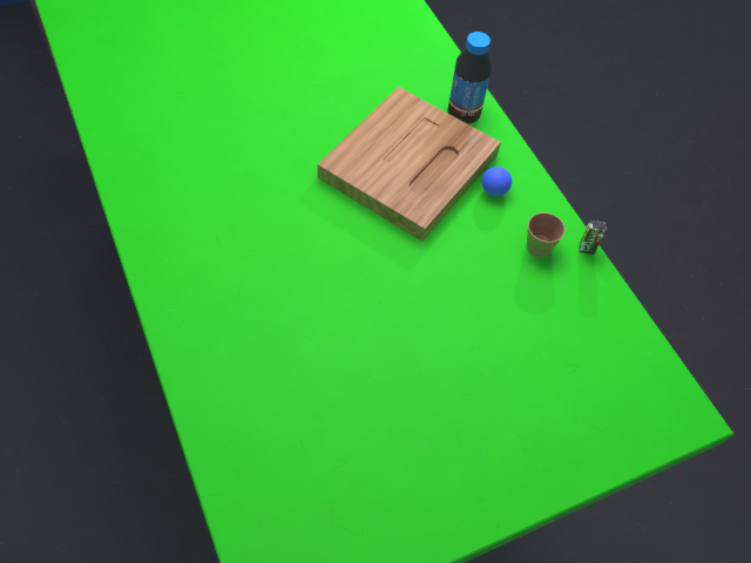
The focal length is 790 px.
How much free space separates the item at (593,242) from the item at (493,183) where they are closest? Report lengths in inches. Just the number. 4.5
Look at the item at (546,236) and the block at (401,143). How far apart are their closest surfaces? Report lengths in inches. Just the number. 4.0
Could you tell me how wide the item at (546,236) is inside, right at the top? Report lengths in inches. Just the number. 1.7
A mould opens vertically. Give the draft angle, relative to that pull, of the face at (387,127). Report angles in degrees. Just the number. 90
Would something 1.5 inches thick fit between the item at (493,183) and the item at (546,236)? yes
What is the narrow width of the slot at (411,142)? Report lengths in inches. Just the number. 1.0
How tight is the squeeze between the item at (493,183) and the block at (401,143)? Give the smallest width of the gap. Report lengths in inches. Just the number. 0.4
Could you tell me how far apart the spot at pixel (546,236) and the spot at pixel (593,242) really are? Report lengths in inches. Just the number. 2.4
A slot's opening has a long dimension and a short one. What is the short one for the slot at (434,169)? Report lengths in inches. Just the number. 1.0
